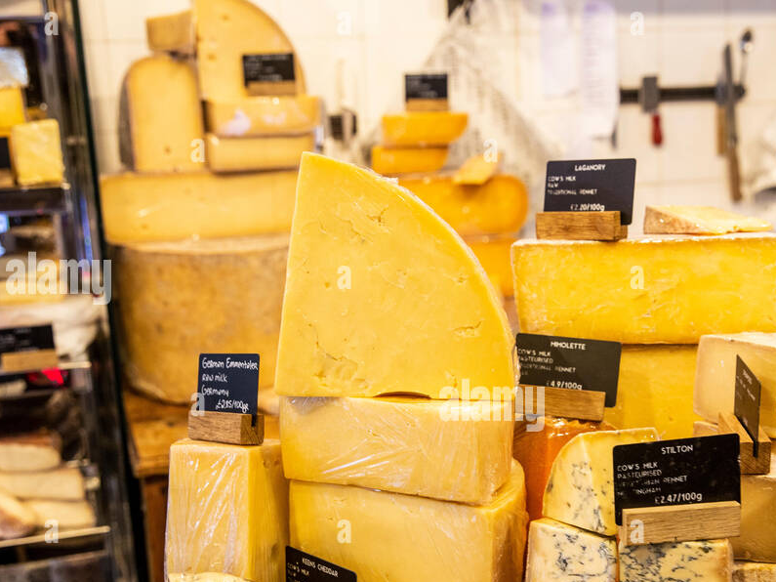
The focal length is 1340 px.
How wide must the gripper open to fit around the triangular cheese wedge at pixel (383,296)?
0.180 m
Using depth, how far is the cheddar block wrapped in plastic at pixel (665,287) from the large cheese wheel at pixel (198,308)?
0.738 m
